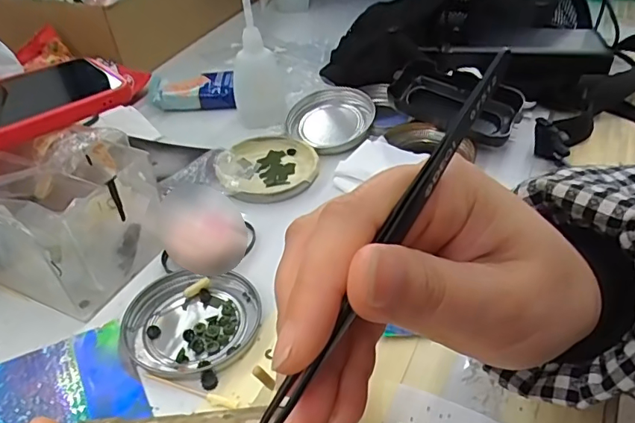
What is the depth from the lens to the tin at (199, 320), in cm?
30.4
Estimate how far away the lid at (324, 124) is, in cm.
44.8
